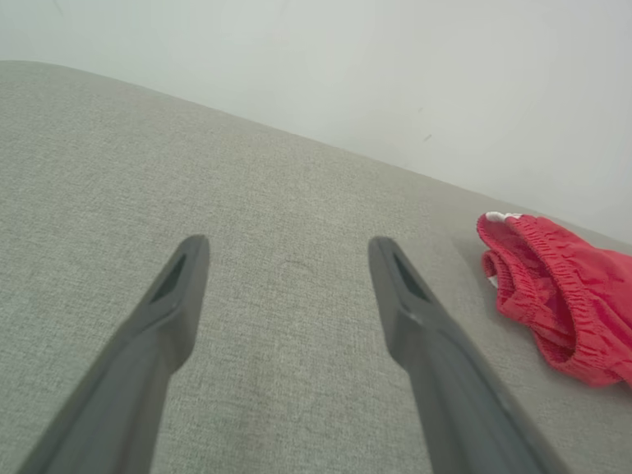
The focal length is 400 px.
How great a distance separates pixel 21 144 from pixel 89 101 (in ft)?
0.332

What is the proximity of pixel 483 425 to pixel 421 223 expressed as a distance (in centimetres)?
30.2

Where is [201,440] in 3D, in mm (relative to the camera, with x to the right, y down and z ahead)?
(-49, 87, 163)

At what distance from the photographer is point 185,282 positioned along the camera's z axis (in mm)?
87

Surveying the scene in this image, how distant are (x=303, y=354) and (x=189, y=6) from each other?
1.720ft

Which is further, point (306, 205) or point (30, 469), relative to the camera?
point (306, 205)

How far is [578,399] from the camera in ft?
0.844

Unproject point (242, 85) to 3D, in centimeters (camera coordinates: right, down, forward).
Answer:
(-11.2, -23.1, 59.2)

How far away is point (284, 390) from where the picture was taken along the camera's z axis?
192mm

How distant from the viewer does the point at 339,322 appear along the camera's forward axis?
23.3 centimetres

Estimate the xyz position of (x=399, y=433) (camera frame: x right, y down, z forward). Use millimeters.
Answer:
(40, 96, 197)

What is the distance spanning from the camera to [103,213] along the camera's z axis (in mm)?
234

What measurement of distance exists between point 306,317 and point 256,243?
0.205ft

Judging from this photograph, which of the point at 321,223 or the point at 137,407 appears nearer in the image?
the point at 137,407

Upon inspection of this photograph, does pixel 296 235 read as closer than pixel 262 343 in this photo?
No

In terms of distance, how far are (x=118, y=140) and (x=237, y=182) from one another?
10.4cm

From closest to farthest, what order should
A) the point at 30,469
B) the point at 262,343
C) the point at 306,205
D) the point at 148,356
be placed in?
the point at 30,469
the point at 148,356
the point at 262,343
the point at 306,205

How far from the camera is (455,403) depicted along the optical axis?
7.0cm

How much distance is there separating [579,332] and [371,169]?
9.61 inches

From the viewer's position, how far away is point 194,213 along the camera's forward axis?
0.261 m

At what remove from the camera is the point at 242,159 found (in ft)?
1.131

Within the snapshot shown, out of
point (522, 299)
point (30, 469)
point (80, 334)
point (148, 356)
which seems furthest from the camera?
point (522, 299)

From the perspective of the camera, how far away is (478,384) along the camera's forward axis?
7.2 centimetres
